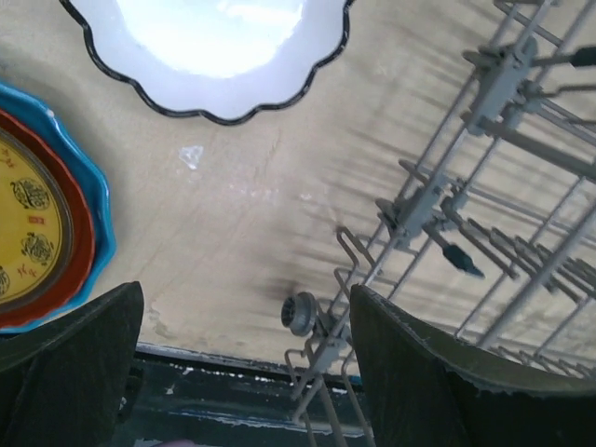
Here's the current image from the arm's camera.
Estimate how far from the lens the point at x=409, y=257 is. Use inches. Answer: 14.1
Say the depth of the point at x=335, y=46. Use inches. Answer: 8.2
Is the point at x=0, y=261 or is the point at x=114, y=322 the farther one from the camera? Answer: point at x=0, y=261
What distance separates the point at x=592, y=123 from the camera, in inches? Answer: 12.8
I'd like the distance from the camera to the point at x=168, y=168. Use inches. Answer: 10.4
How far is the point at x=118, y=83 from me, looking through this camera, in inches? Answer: 9.1
